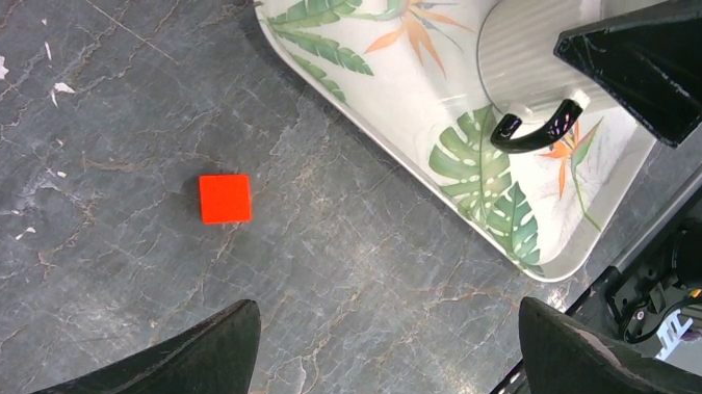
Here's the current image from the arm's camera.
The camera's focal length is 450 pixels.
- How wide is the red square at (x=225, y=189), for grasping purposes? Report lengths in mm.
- approx. 24 mm
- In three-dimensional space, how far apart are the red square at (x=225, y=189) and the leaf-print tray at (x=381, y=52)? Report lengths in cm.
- approx. 13.1 cm
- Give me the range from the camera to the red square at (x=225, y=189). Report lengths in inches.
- approx. 9.2 in
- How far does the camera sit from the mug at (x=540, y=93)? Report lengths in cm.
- approx. 27.3 cm
